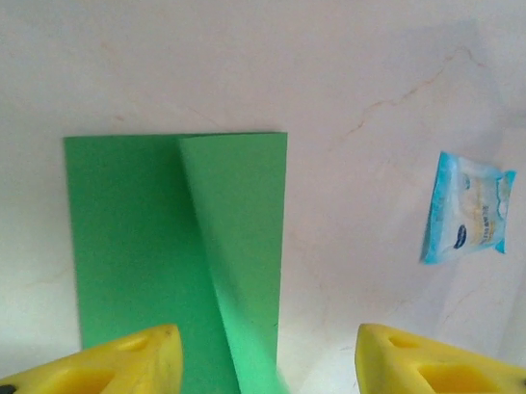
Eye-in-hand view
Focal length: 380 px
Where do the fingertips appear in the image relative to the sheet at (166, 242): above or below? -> below
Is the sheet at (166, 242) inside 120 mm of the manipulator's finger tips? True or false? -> true
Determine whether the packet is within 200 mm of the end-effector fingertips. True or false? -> false
